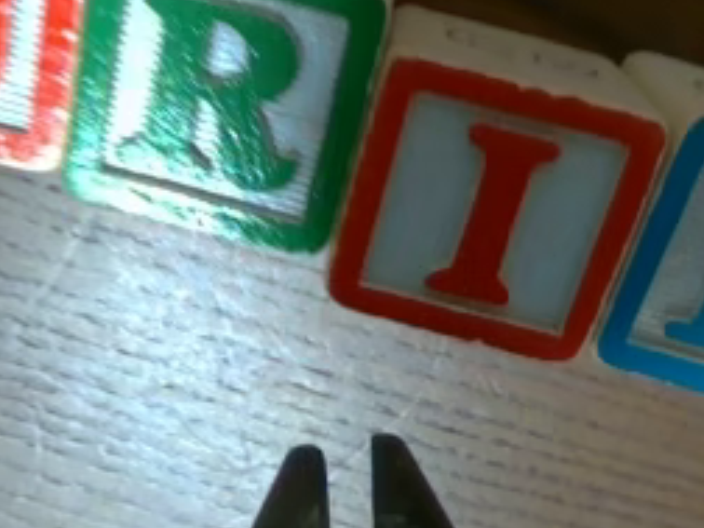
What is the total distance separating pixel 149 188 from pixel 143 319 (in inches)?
1.81

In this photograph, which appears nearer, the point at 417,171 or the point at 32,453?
the point at 417,171

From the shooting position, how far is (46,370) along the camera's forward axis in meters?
0.14

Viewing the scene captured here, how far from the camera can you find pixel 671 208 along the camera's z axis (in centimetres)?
9.4

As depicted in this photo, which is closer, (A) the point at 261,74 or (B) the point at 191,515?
(A) the point at 261,74

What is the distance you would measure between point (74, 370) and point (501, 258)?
0.08 meters

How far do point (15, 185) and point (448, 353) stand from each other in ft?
0.23

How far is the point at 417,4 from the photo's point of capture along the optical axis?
4.58 inches

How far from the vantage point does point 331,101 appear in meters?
0.09

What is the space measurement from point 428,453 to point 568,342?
0.163 ft

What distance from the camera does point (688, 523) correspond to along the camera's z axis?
147 mm

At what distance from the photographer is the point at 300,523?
0.08 meters

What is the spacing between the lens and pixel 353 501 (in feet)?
0.49

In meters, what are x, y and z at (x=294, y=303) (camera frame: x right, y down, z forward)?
(-0.009, 0.006, 0.136)

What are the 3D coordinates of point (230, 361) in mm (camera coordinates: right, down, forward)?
(-19, 15, 141)

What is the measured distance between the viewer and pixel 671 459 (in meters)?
0.14

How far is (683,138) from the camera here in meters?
0.09

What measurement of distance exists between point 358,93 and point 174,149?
0.067 feet

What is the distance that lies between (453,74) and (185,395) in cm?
7.6

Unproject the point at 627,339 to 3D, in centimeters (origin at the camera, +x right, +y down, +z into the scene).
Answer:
(3.0, 0.8, 10.1)

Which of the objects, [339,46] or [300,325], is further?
[300,325]
